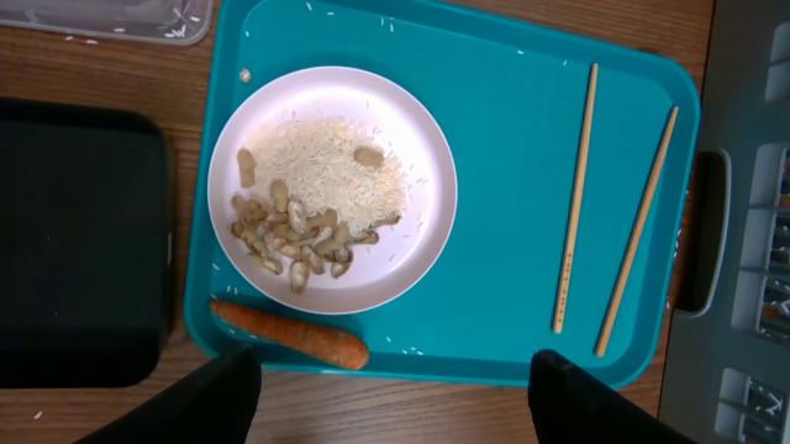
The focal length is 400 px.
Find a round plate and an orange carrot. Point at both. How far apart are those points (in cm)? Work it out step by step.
Round plate: pixel (327, 91), depth ≈ 30.4 cm
Orange carrot: pixel (330, 344), depth ≈ 30.3 cm
Gap across the image ≈ 19.2 cm
Depth gap = 30.4 − 30.3 = 0.1 cm
Distance = √(gap across the image² + depth gap²) = √(19.2² + 0.1²) = 19.2 cm
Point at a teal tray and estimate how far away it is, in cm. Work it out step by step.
Location: (495, 72)
Opposite edges: (199, 169), (679, 217)
Size in pixels = √((679 − 199)² + (217 − 169)²) = 482 px
Actual size ≈ 41.1 cm
Distance = focal length × actual size / size in pixels = 400 × 41.1 / 482 = 34.1 cm
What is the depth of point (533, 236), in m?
0.355
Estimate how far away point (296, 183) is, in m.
0.301
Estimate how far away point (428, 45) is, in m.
0.323
